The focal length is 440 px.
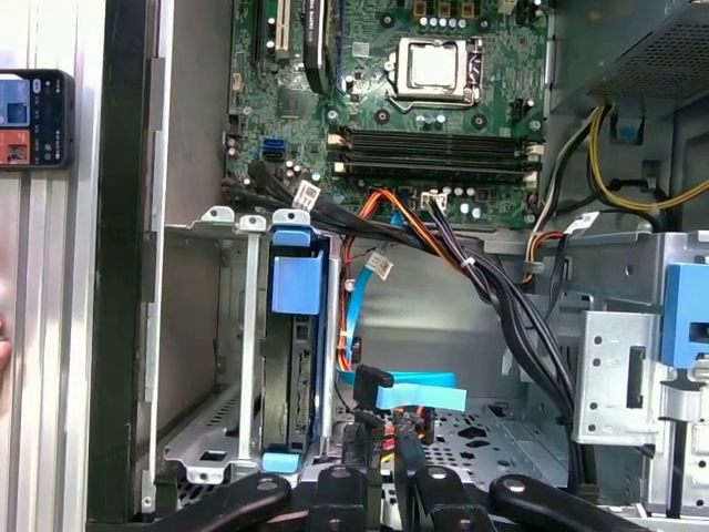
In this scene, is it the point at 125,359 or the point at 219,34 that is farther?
the point at 219,34

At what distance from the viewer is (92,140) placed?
0.362 metres

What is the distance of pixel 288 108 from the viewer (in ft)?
1.113

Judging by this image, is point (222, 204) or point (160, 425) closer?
point (160, 425)

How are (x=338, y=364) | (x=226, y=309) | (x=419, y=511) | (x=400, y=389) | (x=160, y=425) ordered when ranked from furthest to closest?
(x=226, y=309) → (x=338, y=364) → (x=160, y=425) → (x=400, y=389) → (x=419, y=511)

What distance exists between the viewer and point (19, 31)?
0.360 m

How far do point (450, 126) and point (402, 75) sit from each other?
0.176 ft

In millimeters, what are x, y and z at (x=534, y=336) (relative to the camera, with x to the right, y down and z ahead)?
(113, 41, 275)

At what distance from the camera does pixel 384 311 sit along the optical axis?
36.2cm

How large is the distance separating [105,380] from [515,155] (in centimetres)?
30.6

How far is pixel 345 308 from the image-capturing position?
0.968 feet

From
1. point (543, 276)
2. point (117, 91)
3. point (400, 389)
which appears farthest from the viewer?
point (543, 276)

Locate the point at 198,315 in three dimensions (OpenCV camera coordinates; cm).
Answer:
(-11.0, 3.1, 30.8)

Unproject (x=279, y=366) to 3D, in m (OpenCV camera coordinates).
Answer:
(-0.036, 0.046, 0.209)

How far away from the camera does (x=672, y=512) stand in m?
0.201

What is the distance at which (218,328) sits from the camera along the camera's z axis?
0.357 meters

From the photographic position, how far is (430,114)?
0.339 meters

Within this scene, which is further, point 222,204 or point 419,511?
point 222,204

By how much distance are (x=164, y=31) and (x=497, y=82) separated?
248 mm

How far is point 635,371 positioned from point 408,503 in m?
0.145

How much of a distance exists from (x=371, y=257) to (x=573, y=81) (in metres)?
0.193

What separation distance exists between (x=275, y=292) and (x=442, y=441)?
0.582 ft

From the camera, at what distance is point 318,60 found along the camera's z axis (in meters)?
0.273
